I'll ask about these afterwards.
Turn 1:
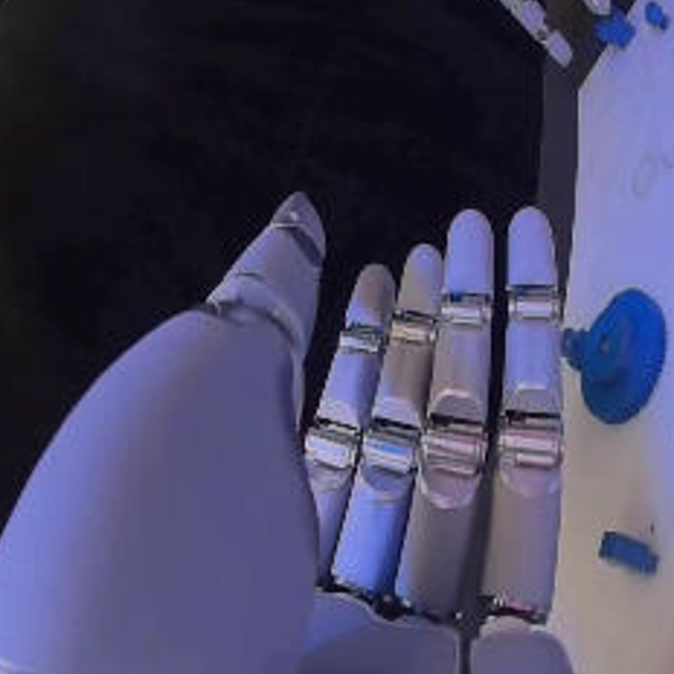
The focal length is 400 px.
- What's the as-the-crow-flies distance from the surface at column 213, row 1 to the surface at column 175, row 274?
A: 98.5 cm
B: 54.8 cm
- B: 54.8 cm
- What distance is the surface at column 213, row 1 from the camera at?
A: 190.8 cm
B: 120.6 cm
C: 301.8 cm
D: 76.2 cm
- D: 76.2 cm
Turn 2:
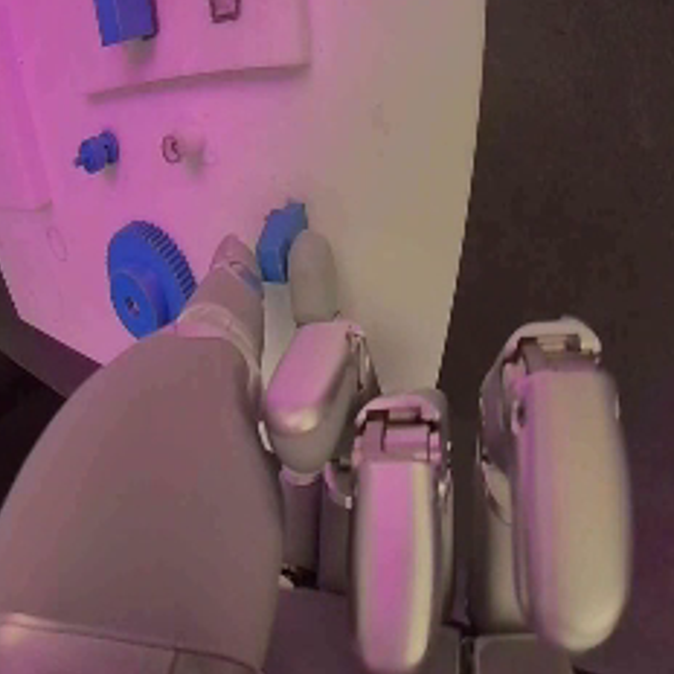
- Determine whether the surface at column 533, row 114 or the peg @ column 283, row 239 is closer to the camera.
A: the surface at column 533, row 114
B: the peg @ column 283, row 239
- A: the surface at column 533, row 114
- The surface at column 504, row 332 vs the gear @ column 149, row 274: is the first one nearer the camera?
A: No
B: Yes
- B: Yes
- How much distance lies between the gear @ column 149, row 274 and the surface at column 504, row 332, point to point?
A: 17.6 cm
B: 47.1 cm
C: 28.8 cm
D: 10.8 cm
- A: 17.6 cm
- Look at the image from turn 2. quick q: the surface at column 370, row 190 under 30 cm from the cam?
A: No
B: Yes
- B: Yes
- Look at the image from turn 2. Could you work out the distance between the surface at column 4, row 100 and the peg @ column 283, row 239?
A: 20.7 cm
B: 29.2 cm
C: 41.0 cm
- A: 20.7 cm
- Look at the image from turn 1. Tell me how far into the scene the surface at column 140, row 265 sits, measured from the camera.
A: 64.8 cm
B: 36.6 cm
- A: 64.8 cm
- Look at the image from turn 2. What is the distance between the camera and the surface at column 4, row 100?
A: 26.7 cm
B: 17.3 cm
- B: 17.3 cm
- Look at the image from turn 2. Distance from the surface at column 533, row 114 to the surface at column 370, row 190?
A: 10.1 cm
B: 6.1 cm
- B: 6.1 cm
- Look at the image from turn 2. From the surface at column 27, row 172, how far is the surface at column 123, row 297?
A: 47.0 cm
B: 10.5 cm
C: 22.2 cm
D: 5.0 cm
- B: 10.5 cm
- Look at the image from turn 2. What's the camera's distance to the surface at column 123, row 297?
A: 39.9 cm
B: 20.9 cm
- B: 20.9 cm
